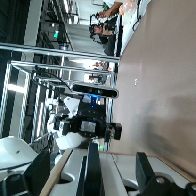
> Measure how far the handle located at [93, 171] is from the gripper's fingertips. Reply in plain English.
17 mm.
